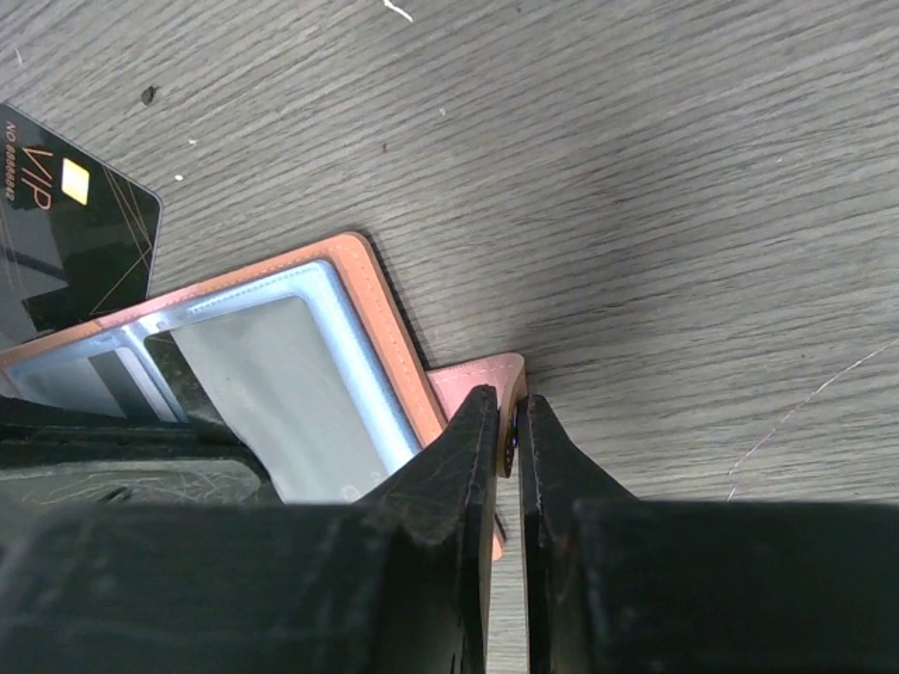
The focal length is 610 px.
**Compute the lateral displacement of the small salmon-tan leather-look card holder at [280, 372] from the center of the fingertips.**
For the small salmon-tan leather-look card holder at [280, 372]: 6.5 cm to the left.

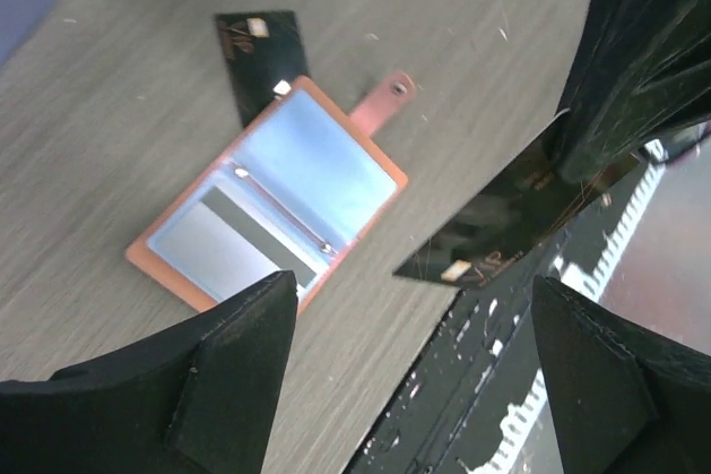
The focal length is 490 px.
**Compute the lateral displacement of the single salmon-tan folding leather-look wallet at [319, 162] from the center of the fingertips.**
For the single salmon-tan folding leather-look wallet at [319, 162]: 6.4 cm to the left.

